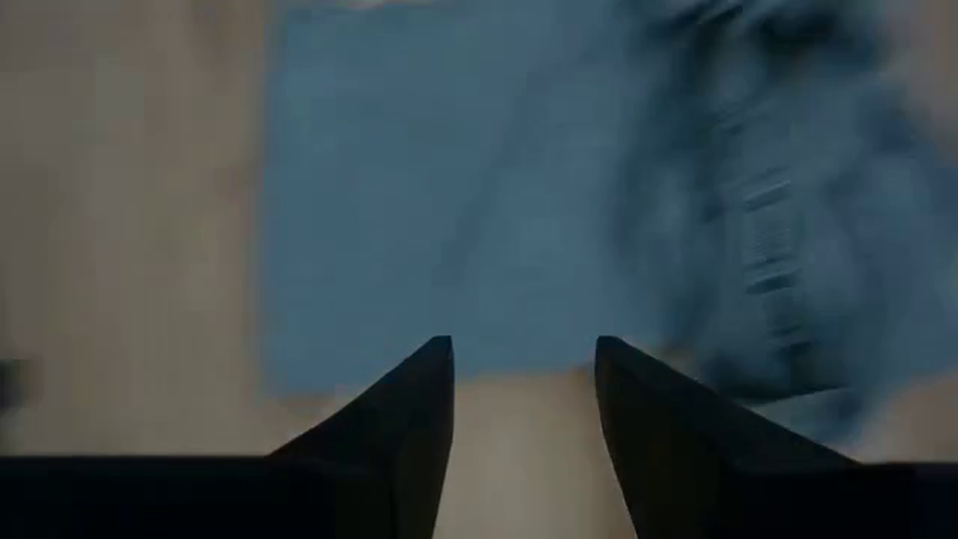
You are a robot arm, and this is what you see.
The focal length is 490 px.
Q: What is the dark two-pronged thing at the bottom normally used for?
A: gripping and picking things up
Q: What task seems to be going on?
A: probably handling or folding blue fabric
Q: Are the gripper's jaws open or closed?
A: open
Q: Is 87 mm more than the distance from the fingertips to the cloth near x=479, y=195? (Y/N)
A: N
